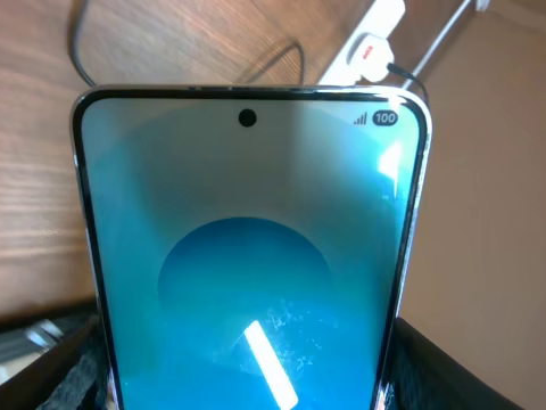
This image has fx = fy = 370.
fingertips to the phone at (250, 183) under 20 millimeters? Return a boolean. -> False
